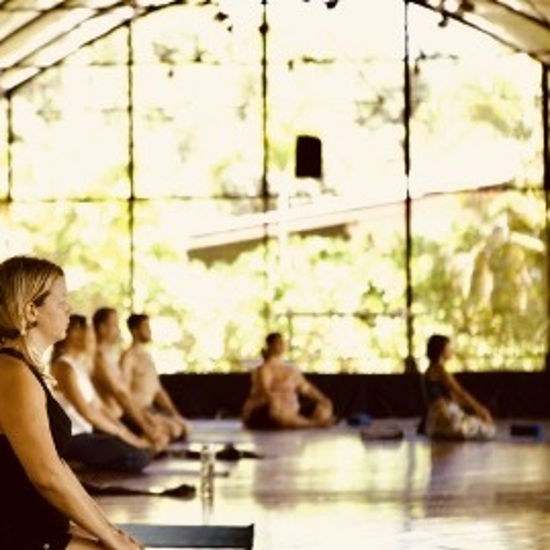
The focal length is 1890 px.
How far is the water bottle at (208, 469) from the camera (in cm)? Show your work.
Opposite edges: (208, 443), (207, 500)
True size ≈ 26.3 cm
Apparent size = √((208 − 207)² + (500 − 443)²) = 57 px
Depth = focal length × true size ÷ apparent size = 1890 × 26.3 ÷ 57 = 872.1 cm
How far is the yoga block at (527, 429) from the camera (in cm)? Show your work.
Opposite edges: (509, 429), (542, 431)
True size ≈ 27.9 cm
Apparent size = √((542 − 509)² + (431 − 429)²) = 33 px
Depth = focal length × true size ÷ apparent size = 1890 × 27.9 ÷ 33 = 1597.9 cm
